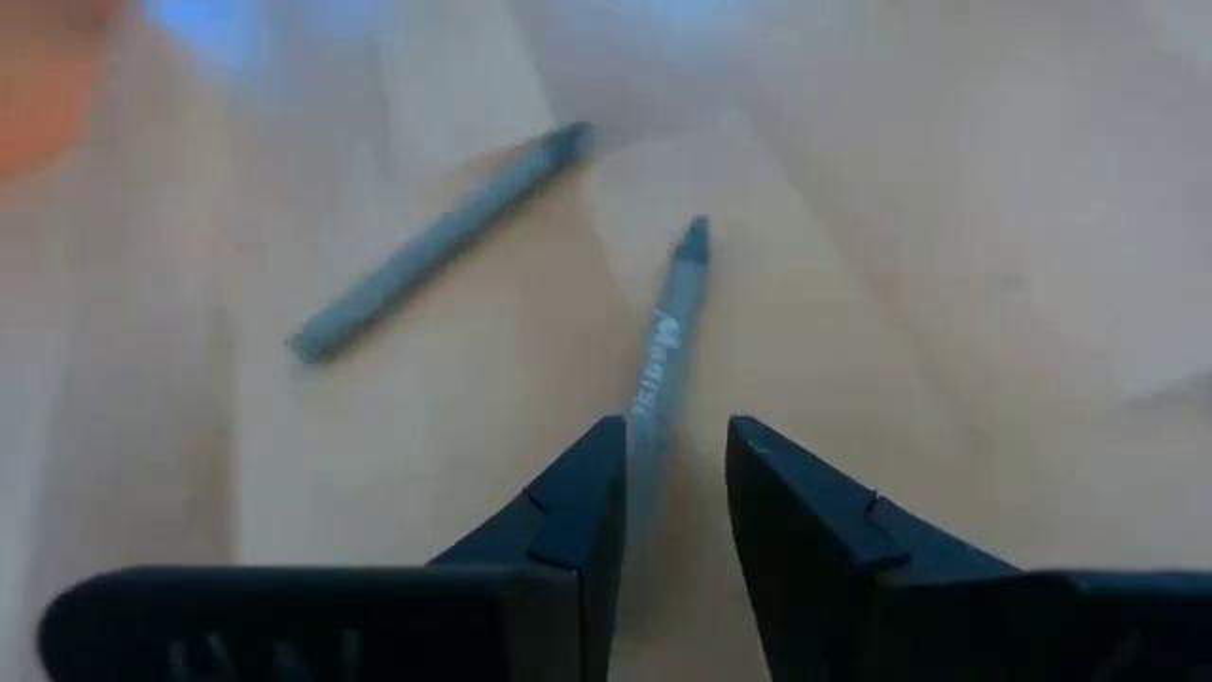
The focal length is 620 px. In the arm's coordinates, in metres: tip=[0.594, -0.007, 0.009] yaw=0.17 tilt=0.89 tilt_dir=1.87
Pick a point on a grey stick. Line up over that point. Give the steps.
Grey stick: at (644, 402)
Going straight down, the gripper lands at: (668, 454)
Error right in the picture ≈ -0.004 m
Error up in the picture ≈ 0.010 m
Picture right, in the arm's axes = (cos(yaw), sin(yaw)) = (cos(0.17), sin(0.17)) = (0.986, 0.169)
Picture up, in the arm's axes = (-sin(yaw), cos(yaw)) = (-0.169, 0.986)
Move = error right · picture right + error up · picture up = -0.004 · (0.986, 0.169) + 0.010 · (-0.169, 0.986) = (-0.006, 0.009) m
Target = tip + move = (0.594, -0.007) + (-0.006, 0.009) = (0.588, 0.002) m
Length of the move = √((-0.006)² + 0.009²) = 0.011 m
Already lined up (within 0.02 m)? 0.011 < 0.02, so yes
